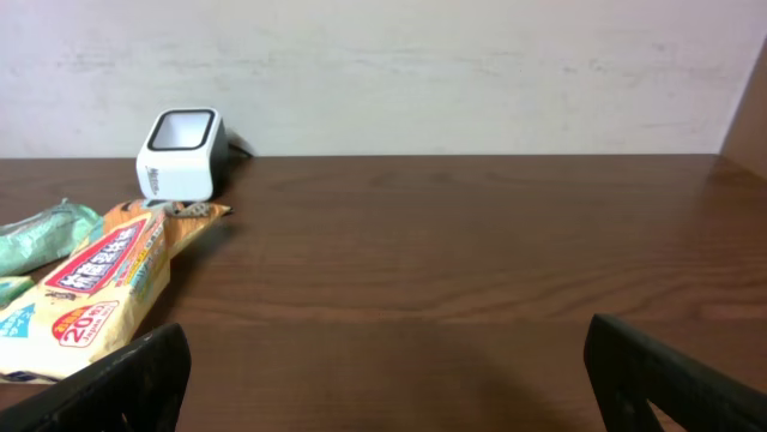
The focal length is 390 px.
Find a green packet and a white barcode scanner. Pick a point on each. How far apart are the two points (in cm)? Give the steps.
Green packet: at (38, 240), depth ≈ 37.0 cm
White barcode scanner: at (185, 150), depth ≈ 46.6 cm
Difference in the image plane ≈ 13.8 cm
Depth difference = 46.6 - 37.0 = 9.6 cm
Straight-line distance = √(difference in the image plane² + depth difference²) = √(13.8² + 9.6²) = 16.8 cm
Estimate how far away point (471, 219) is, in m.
0.446
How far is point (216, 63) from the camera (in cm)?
53.9
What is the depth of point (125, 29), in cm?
51.7
